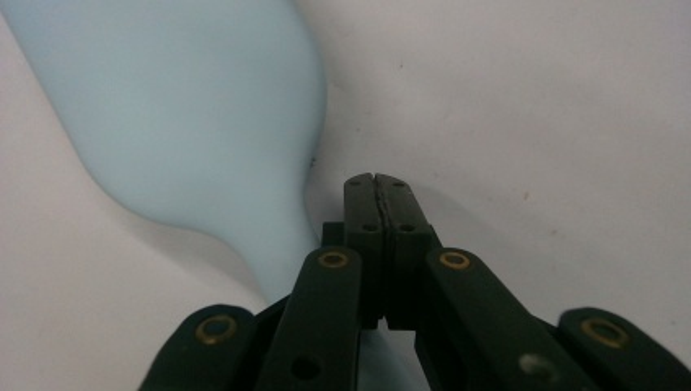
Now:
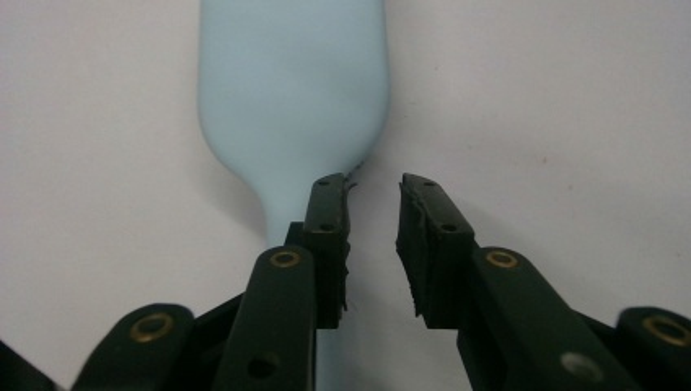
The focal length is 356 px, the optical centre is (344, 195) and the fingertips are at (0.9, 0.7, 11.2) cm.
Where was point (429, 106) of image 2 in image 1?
[389, 116]
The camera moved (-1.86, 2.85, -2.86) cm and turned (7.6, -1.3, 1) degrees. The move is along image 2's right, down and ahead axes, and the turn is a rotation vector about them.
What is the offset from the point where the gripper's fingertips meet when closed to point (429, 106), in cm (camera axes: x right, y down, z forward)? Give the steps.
Same point in image 1: (389, 116)
Lens distortion: small
Without the rotation = (389, 116) rotated by (-7.6, 1.3, -1) degrees = (395, 163)
Parallax in y = 163 − 106 = 57 px
Pixels from centre = 163 − 195 = -32 px
Depth = (focal length × move down − pixels from centre × move ahead) / parallax = (356 × 2.85 − (-32) × (-2.86)) / 57 = (1014.6 − 91.52) / 57 = 923.08 / 57 = 16.2 cm
Right of the camera = (x − centre x) × depth / focal length = (429 − 344) × 16.2 / 356 = 3.9 cm
Down from the camera = (y − centre y) × depth / focal length = (106 − 195) × 16.2 / 356 = -4.0 cm
From the fingertips = (right, down, depth) − fingertips = (3.9, -4.0, 16.2) − (0.9, 0.7, 11.2) = (3.0, -4.7, 5.0) cm
If I closed now, would that point be between the fingertips? no
